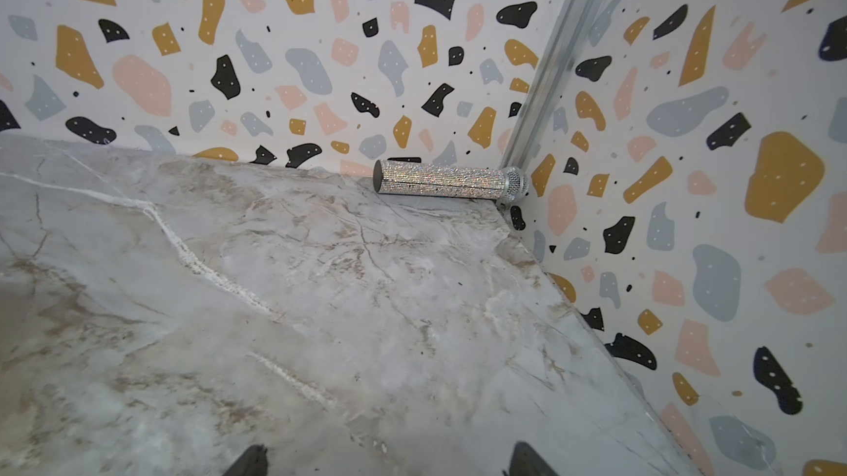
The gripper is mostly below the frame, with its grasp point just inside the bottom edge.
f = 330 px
Looking at the gripper, is the glittery silver microphone off to its left or its right? Answer: right
How far should the end effector advance along its axis to be level with the glittery silver microphone? [inches] Answer: 14.5
